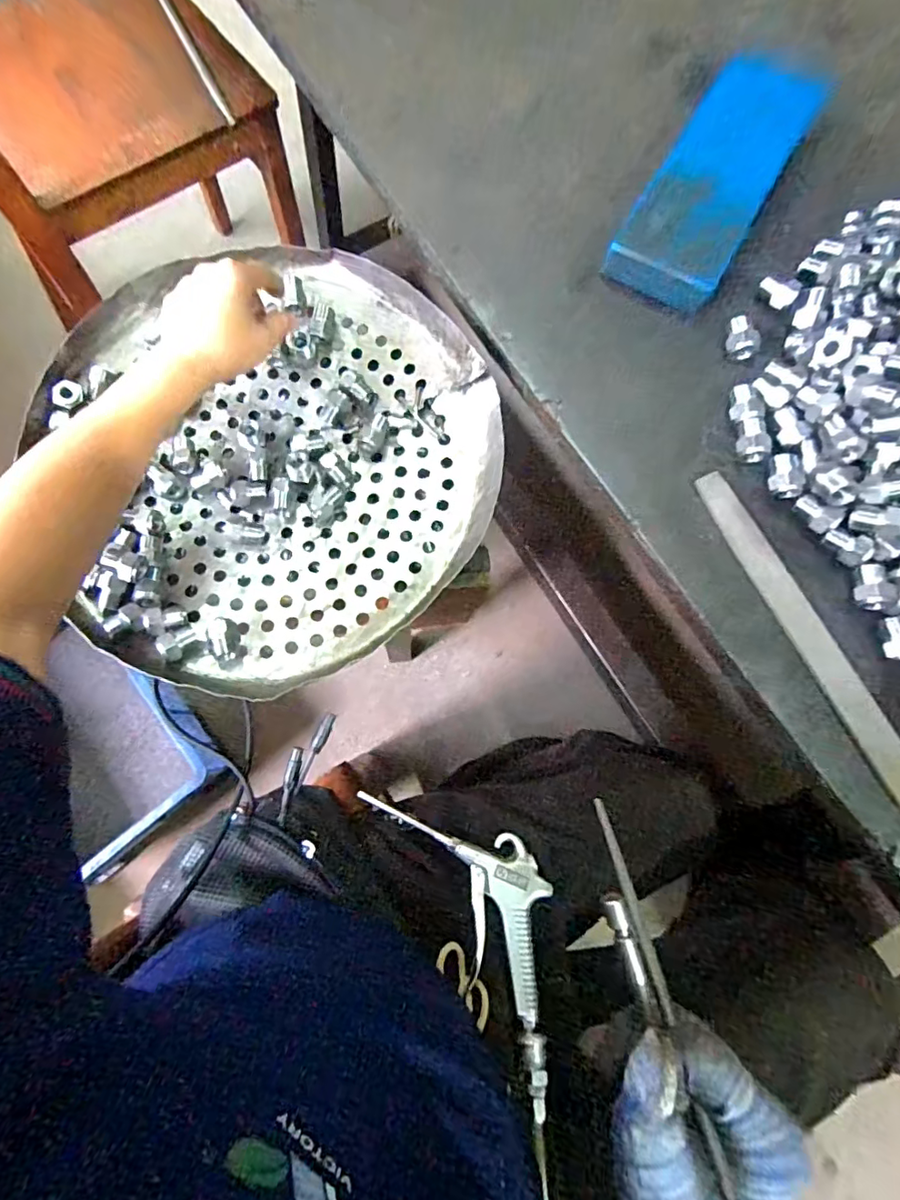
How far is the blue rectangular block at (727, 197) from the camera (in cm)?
47.0
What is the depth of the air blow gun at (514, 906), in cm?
45.2
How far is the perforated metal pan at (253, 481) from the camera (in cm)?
47.6
